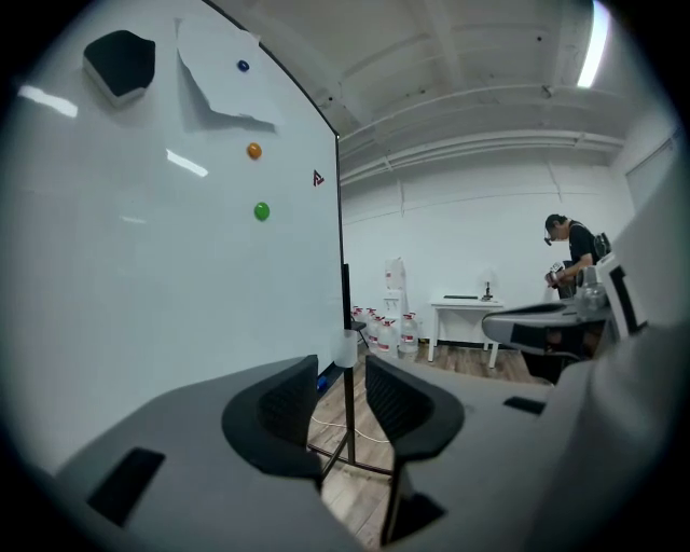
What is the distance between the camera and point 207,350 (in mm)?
170

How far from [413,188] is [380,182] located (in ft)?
2.187

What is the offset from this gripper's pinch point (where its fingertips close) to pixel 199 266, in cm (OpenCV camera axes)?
(-19.6, -6.5, 6.2)

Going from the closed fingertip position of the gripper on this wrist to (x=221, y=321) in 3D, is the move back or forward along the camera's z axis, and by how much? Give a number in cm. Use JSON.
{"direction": "forward", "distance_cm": 8.6}

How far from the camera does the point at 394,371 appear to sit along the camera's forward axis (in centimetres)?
7.8

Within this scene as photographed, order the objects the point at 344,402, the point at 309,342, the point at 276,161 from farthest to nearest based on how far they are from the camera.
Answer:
the point at 344,402, the point at 309,342, the point at 276,161

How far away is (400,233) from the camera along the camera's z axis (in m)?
2.616

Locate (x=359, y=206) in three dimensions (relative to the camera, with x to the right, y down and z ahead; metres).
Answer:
(0.297, -1.383, 3.082)

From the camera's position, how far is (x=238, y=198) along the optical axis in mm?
222

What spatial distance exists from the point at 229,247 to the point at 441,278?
2.616 meters

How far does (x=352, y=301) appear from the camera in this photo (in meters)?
3.225

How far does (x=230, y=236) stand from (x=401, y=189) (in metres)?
3.017

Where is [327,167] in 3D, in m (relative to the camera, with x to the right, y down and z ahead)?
(-0.060, -0.374, 0.500)

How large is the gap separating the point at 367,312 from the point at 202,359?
275.6 cm

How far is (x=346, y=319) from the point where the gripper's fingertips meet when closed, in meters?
0.486

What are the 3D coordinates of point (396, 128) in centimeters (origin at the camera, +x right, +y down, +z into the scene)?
(84.0, -240.1, 205.5)

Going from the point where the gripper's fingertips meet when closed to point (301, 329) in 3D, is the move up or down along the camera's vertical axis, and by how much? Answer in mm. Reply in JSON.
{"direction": "down", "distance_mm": 70}

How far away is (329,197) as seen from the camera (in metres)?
0.510

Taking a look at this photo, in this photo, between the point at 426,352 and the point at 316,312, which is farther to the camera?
the point at 426,352

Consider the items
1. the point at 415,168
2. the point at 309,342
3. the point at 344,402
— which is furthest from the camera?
the point at 415,168

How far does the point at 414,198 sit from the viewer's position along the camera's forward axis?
2458mm

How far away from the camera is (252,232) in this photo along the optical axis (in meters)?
0.252

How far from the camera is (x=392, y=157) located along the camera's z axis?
2041 mm

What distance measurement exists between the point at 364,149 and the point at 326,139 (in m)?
2.962

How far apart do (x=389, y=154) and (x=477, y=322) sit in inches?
110.15

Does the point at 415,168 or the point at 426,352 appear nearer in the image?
the point at 426,352

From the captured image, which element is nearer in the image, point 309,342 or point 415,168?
point 309,342
